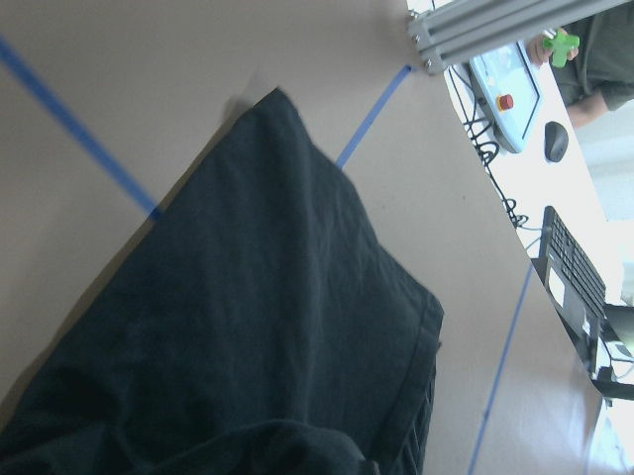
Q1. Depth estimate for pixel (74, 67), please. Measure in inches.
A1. 11.1in

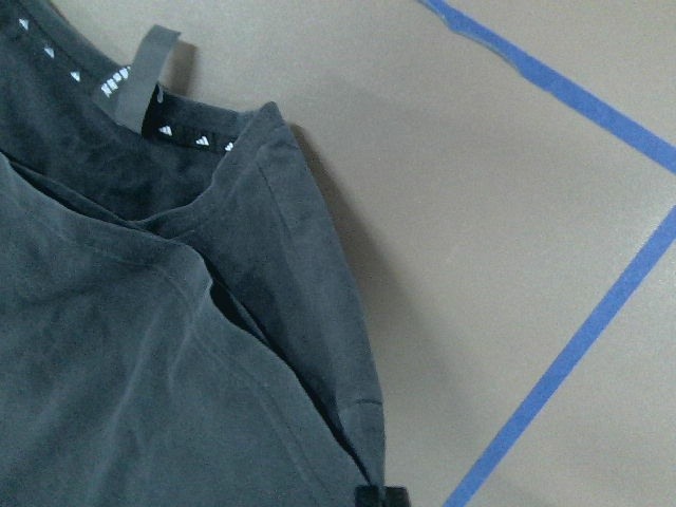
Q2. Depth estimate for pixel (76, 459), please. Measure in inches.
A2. 10.0in

